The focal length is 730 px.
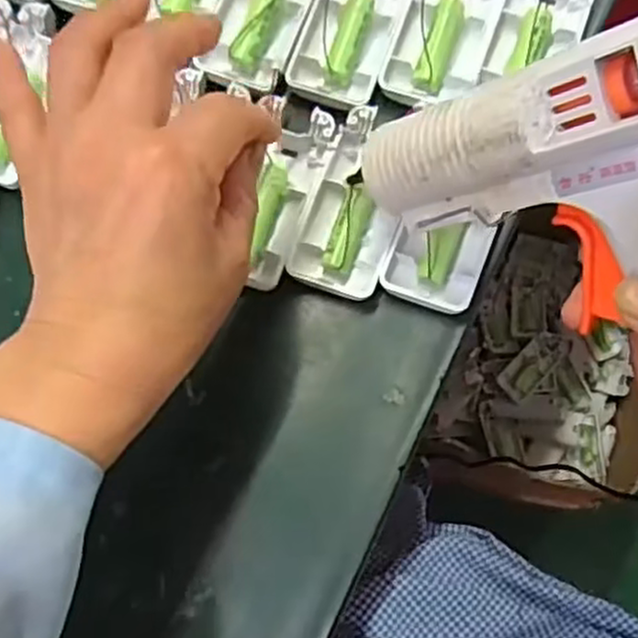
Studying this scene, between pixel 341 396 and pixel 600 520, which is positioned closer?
pixel 341 396

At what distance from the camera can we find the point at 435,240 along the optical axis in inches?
14.14

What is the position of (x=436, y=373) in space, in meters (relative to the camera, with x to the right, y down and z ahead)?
(0.057, 0.027, 0.354)

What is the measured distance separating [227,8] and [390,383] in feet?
0.707

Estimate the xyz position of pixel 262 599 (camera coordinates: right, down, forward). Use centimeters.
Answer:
(-2.7, 13.2, 33.4)

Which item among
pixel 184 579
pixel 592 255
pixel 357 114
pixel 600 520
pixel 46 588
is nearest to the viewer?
pixel 46 588

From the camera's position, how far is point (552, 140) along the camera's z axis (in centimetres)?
26.4

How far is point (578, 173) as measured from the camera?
10.40 inches

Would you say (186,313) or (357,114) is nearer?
(186,313)

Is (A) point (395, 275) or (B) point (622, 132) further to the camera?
(A) point (395, 275)

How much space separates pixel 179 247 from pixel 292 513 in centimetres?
14.9

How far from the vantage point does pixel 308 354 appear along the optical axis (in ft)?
1.199

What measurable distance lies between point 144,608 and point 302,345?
0.147 m

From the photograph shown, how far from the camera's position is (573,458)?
893 millimetres

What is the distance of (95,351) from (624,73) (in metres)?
0.197

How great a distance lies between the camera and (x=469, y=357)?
87.3cm

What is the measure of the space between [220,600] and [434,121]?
0.763ft

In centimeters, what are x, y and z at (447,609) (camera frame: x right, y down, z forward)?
(7.8, 17.6, 42.6)

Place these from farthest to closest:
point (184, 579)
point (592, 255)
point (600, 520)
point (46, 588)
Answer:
point (600, 520) > point (184, 579) > point (592, 255) > point (46, 588)

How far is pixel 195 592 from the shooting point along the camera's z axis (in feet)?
1.112

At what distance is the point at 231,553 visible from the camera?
1.125ft

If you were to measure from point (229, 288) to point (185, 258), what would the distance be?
2.5 centimetres

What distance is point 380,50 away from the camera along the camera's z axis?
0.394m
